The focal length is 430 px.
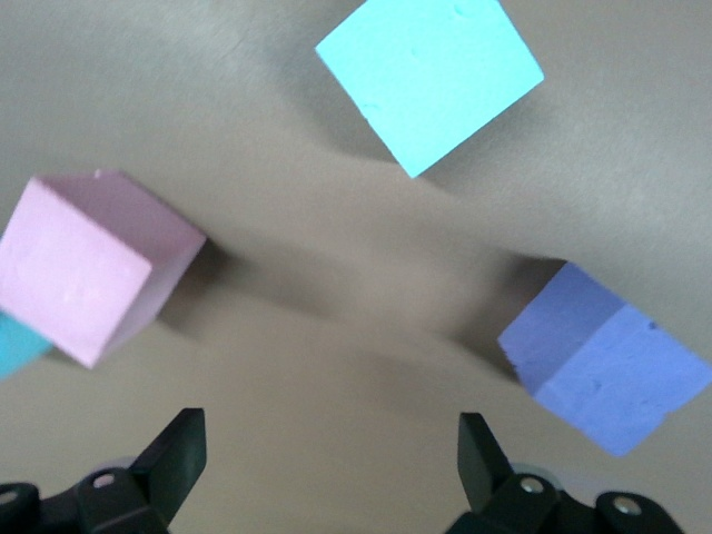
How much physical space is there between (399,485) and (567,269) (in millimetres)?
177

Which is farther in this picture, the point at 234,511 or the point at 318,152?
the point at 234,511

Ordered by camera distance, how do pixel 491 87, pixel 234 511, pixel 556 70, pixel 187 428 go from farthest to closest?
pixel 234 511 → pixel 556 70 → pixel 491 87 → pixel 187 428

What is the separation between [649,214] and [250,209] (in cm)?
21.3

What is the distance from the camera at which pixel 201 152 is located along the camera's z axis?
226mm

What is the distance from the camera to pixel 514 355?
228 mm

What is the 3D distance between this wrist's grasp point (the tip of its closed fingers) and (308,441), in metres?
0.127

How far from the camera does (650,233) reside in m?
0.230

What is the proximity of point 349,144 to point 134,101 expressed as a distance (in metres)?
0.113

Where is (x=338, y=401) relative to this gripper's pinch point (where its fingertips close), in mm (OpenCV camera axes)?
(-3, 19, 105)

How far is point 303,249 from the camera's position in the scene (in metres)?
0.240

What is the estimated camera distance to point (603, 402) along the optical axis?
0.652ft

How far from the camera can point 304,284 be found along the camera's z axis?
0.246 meters

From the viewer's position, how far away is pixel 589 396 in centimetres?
19.8

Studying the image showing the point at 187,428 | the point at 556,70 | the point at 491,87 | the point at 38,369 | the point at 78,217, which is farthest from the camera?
the point at 38,369

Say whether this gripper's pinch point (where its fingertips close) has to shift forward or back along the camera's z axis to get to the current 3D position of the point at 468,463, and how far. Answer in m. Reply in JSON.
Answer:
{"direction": "back", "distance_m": 0.029}

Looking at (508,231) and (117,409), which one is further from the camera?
(117,409)

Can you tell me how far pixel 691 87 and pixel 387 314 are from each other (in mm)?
189

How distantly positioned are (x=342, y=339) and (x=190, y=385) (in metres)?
0.102

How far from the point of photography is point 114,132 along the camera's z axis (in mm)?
225

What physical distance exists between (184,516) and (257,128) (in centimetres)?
27.2

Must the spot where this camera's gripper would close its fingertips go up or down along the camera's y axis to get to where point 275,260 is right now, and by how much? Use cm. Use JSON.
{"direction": "up", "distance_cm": 6.8}

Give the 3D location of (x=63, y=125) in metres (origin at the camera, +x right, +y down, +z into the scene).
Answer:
(-0.155, -0.077, 0.224)

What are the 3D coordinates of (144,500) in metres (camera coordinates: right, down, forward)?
(-0.047, 0.049, 0.092)

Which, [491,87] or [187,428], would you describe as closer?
[187,428]

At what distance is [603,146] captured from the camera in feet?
0.713

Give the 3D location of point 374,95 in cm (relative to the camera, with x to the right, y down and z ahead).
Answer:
(0.5, -6.5, 15.8)
